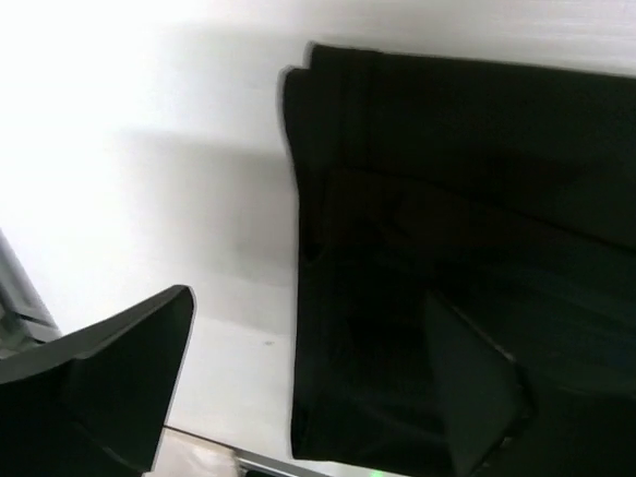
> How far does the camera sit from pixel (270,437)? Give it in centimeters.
About 28.3 cm from the camera.
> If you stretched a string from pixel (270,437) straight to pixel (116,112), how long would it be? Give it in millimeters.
Straight line: 222 mm.
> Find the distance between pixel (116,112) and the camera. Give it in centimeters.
That's 15.9 cm.
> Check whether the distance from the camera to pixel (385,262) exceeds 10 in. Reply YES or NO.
NO
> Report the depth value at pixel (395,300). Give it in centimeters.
Around 16.3 cm.
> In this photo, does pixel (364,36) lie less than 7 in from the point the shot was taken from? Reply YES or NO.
YES
